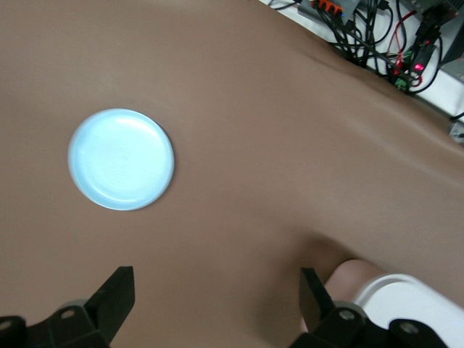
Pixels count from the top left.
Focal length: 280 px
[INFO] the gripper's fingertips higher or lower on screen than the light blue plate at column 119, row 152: lower
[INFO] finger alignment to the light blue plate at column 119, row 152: left 20.4cm; up 7.6cm
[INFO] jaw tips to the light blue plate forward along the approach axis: 36.6cm
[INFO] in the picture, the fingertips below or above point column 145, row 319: above
